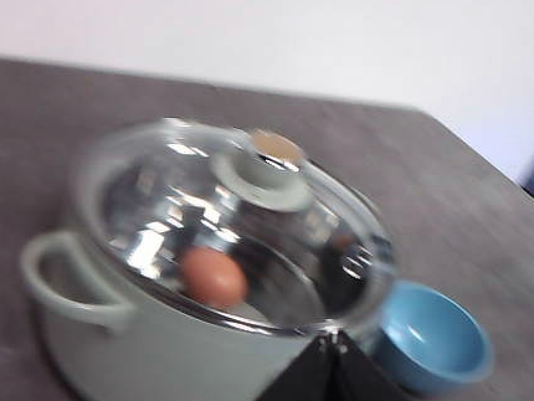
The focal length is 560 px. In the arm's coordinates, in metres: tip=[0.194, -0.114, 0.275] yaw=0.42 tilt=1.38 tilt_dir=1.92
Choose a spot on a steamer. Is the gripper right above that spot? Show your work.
Steamer: pixel (163, 348)
Going straight down, the gripper lands: below the picture
Gap right in the picture ≈ -0.041 m
Gap up in the picture ≈ 0.142 m
Picture right, in the arm's axes = (cos(yaw), sin(yaw)) = (cos(0.42), sin(0.42)) = (0.913, 0.408)
Picture up, in the arm's axes = (-sin(yaw), cos(yaw)) = (-0.408, 0.913)
Move = gap right * picture right + gap up * picture up = -0.041 * (0.913, 0.408) + 0.142 * (-0.408, 0.913) = (-0.095, 0.113) m
Goal = tip + move = (0.194, -0.114) + (-0.095, 0.113) = (0.099, -0.001) m
Distance to move = sqrt((-0.095)^2 + 0.113^2) = 0.148 m
Lined up (within 0.02 m)? 0.148 >= 0.02, so no
